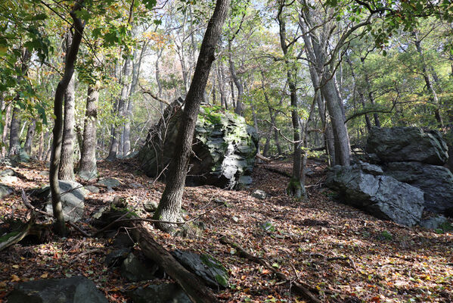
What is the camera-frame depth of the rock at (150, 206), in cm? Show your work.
Opposite edges: (142, 205), (157, 205)
Real span parallel to the image plane: about 35.2 cm
Span in the image = 157 - 142 = 15 px
Focal length: about 240 px
Distance = focal length * real span / span in the image = 240 * 35.2 / 15 = 563.2 cm
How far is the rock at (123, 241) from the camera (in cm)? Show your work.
Opposite edges: (112, 242), (133, 242)
Real span parallel to the image plane: about 35.9 cm
Span in the image = 133 - 112 = 21 px
Distance = focal length * real span / span in the image = 240 * 35.9 / 21 = 410.3 cm
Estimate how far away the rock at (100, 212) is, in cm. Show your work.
Opposite edges: (106, 206), (94, 218)
Real span parallel to the image plane: about 37.5 cm
Span in the image = sqrt((106 - 94)^2 + (218 - 206)^2) = 17 px
Distance = focal length * real span / span in the image = 240 * 37.5 / 17 = 529.4 cm
